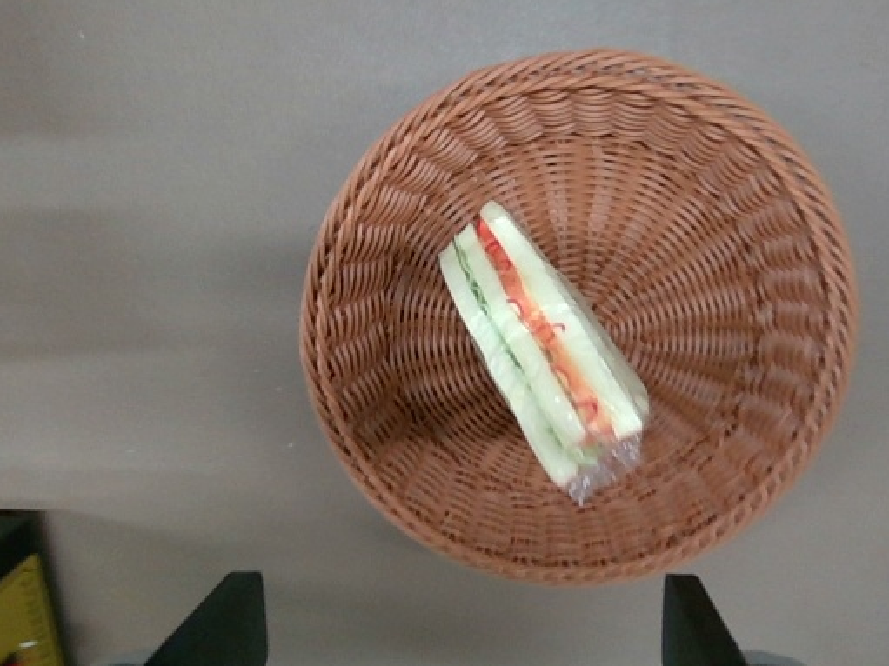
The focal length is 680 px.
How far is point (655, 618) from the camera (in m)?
0.48
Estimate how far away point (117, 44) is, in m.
0.36
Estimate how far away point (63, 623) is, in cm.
47.2
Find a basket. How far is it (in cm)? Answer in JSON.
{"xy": [722, 289], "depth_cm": 39.0}
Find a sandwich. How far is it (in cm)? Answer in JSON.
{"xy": [540, 352], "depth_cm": 31.4}
